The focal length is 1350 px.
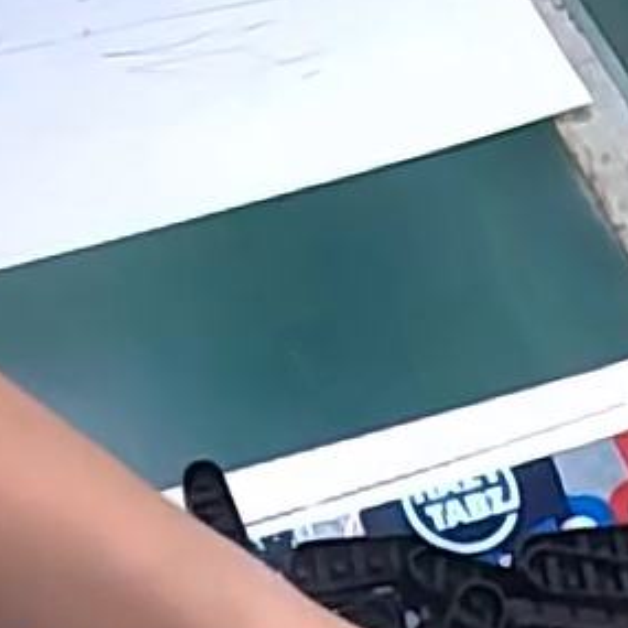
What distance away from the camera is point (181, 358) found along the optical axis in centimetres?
49.4

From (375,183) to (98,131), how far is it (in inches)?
5.56

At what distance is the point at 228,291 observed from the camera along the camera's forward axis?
513 millimetres

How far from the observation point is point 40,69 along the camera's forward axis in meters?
0.58

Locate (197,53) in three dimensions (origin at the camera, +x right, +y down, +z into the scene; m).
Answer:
(-0.050, -0.112, 0.571)

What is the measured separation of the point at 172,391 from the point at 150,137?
0.534ft

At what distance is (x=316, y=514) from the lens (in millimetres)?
472

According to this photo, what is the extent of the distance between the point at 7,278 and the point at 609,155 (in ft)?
0.83

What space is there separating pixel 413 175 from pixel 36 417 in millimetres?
229

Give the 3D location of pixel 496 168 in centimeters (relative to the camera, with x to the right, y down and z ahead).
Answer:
(7.5, -6.0, 55.9)

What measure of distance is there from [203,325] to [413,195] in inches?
4.16

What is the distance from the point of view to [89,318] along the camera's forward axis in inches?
19.86

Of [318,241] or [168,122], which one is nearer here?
[318,241]

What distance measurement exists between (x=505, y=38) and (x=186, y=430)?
0.39 metres

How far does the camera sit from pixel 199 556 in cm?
33.8

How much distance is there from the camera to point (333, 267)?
20.62 inches

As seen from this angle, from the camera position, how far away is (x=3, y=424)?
14.42 inches

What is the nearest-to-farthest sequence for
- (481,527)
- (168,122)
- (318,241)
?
(481,527), (318,241), (168,122)

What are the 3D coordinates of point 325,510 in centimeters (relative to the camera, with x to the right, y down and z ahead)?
(0.3, 6.7, 47.3)

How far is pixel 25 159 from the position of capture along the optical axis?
0.63 meters

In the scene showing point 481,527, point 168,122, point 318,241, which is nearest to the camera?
point 481,527
